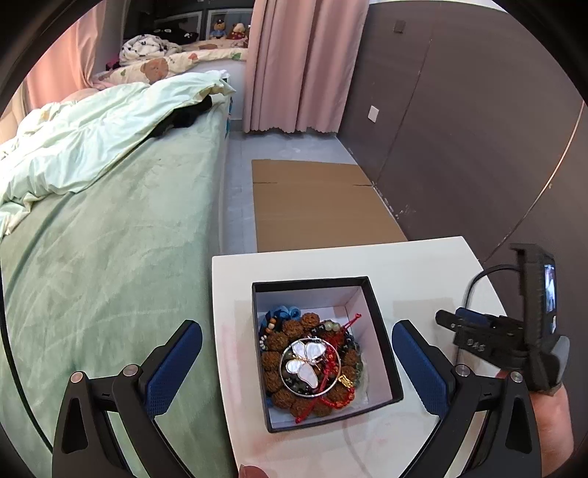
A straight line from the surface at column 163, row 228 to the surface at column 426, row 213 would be 37.9 inches long.
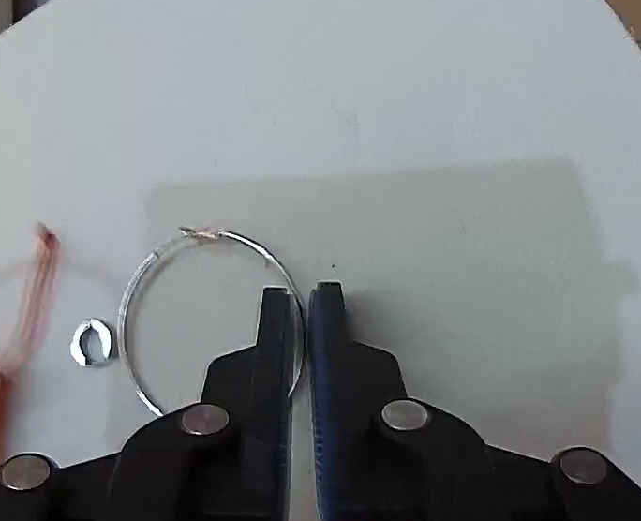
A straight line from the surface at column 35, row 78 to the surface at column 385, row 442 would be 6.5 inches long.
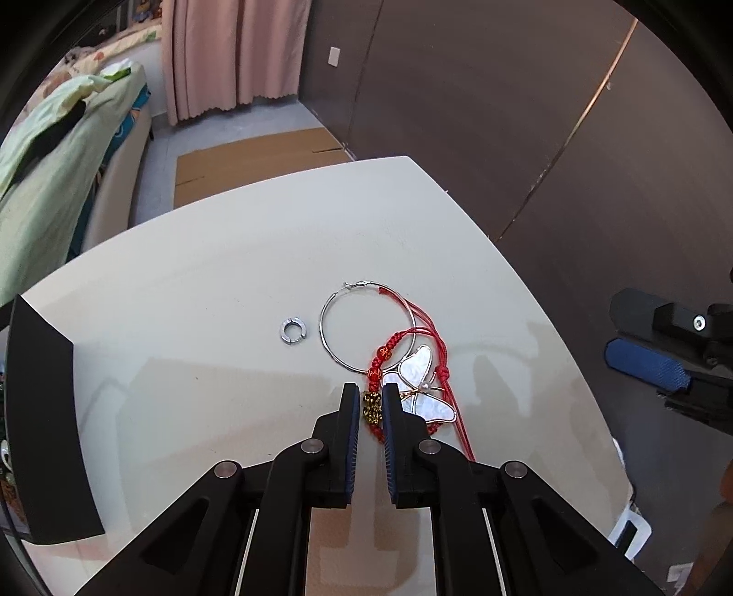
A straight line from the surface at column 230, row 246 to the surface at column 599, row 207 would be 20.9 inches long.
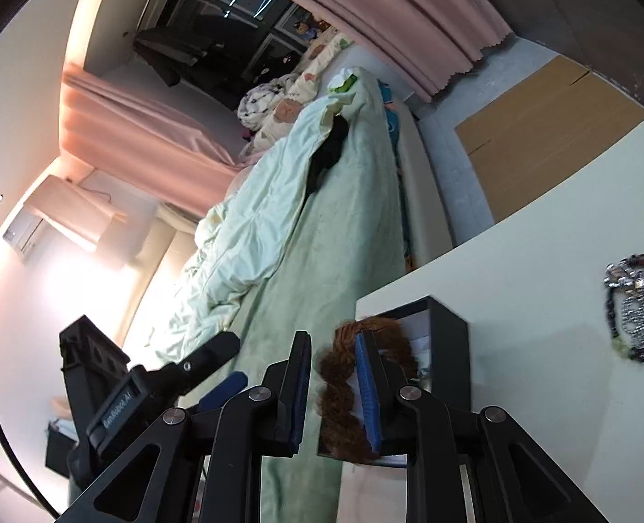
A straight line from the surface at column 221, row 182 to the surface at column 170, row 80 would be 36.9 inches long.
